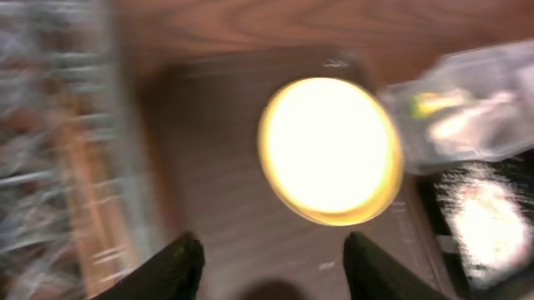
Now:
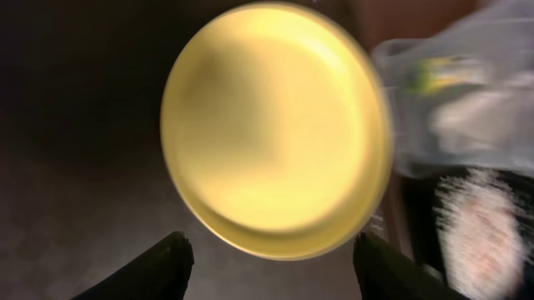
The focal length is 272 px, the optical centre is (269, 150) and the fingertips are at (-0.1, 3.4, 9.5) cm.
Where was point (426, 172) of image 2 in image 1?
[430, 170]
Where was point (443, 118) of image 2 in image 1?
[436, 132]
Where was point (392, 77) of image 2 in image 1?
[395, 109]
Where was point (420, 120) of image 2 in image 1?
[420, 135]
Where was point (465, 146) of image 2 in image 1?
[457, 149]
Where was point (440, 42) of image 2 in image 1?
[424, 82]
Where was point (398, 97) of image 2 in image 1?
[401, 122]
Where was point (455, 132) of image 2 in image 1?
[447, 140]
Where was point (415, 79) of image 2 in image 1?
[411, 108]
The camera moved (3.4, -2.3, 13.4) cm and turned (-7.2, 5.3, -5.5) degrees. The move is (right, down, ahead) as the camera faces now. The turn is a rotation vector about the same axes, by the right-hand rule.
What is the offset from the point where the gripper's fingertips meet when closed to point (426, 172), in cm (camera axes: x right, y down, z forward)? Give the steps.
Same point in image 1: (430, 170)
Lens distortion: small
Corrected for the turn = (430, 170) rotated by (7.2, -5.3, 5.5) degrees = (396, 149)
Parallax in x = 396 - 426 = -30 px
Pixels from centre = 396 - 269 = 127 px
Depth = (focal length * move right - pixels from centre * move ahead) / parallax = (272 * 3.4 - 127 * 13.4) / (-30) = (924.8 - 1701.8) / (-30) = -777 / (-30) = 25.9 cm
Right of the camera ≈ 15.2 cm
Down from the camera ≈ 2.2 cm
From the fingertips = (right, down, depth) - fingertips = (15.2, 2.2, 25.9) - (-0.1, 3.4, 9.5) = (15.3, -1.2, 16.4) cm
Between the fingers? no
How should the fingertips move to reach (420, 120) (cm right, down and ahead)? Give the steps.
Same point in image 1: (420, 135)
Lens distortion: small
Corrected for the turn = (420, 135) rotated by (7.2, -5.3, 5.5) degrees = (392, 115)
Parallax in x = 392 - 420 = -28 px
Pixels from centre = 392 - 269 = 123 px
Depth = (focal length * move right - pixels from centre * move ahead) / parallax = (272 * 3.4 - 123 * 13.4) / (-28) = (924.8 - 1648.2) / (-28) = -723.4 / (-28) = 25.8 cm
Right of the camera ≈ 14.5 cm
Down from the camera ≈ -2.9 cm
From the fingertips = (right, down, depth) - fingertips = (14.5, -2.9, 25.8) - (-0.1, 3.4, 9.5) = (14.6, -6.3, 16.3) cm
Between the fingers? no
